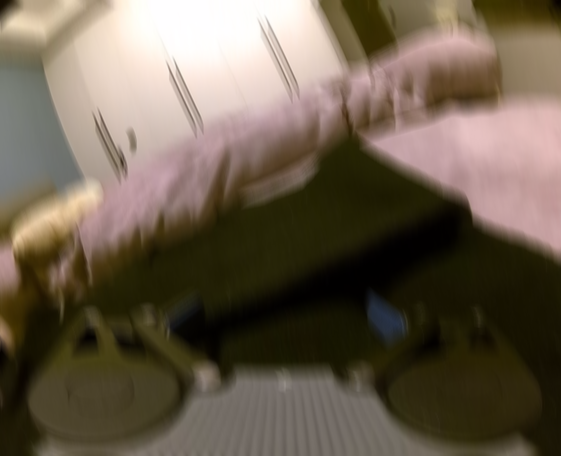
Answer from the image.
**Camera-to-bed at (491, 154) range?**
It's about 21.3 cm away.

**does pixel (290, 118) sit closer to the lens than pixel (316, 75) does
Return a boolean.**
True

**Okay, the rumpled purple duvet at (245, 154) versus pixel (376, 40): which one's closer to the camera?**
the rumpled purple duvet at (245, 154)

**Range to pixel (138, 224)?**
Close to 43.5 cm.

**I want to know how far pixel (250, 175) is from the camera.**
46.7 cm from the camera.

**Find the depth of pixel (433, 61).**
It's about 38.7 cm away.

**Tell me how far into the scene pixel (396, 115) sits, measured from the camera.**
The depth is 48.2 cm.

